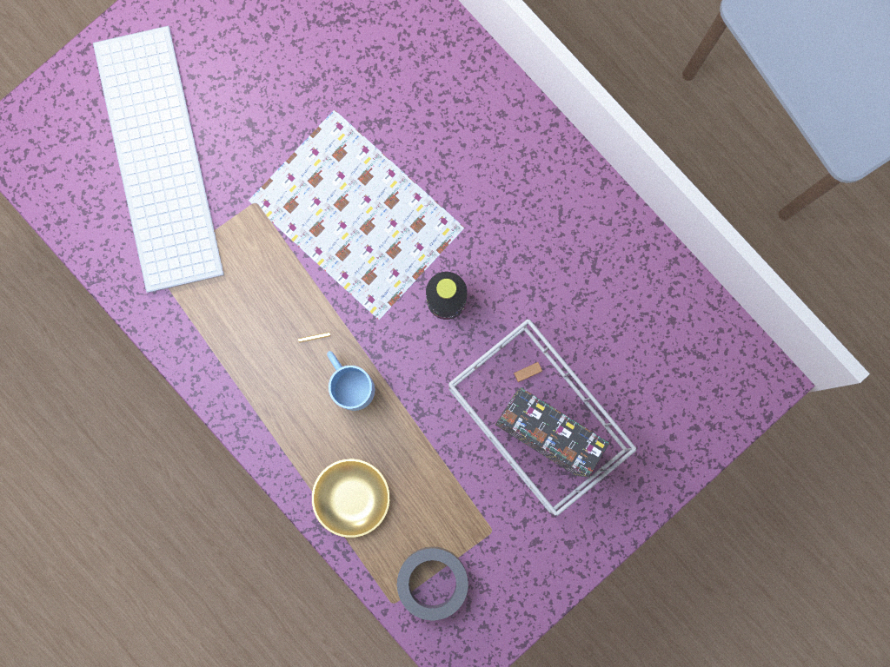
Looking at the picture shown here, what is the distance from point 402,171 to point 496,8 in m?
0.314

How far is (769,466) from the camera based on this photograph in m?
2.951

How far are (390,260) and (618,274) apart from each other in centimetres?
37.9

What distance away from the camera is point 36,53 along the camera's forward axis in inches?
119.66

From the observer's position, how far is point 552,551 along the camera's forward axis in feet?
7.222

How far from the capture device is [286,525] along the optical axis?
9.649 feet

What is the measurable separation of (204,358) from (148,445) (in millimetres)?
795

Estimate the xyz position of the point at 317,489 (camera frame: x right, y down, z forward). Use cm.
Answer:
(-20.7, 25.3, 219.2)

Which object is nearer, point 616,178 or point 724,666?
point 616,178

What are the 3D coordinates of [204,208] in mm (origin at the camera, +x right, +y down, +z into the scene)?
(-398, -207, 2239)

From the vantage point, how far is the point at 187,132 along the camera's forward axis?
225.1 cm

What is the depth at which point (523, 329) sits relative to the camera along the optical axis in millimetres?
2229

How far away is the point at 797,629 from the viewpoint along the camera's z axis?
291.9cm

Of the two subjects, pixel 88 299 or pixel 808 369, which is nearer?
pixel 808 369

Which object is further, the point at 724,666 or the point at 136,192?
the point at 724,666

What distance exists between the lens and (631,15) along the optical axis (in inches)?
119.91

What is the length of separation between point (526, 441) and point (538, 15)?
1.290m

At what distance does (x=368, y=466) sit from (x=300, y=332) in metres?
0.250

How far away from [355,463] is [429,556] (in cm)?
19.4

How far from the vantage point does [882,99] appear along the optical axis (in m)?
2.558

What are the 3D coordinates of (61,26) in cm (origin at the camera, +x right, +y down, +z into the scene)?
(-86.5, -69.3, 304.5)
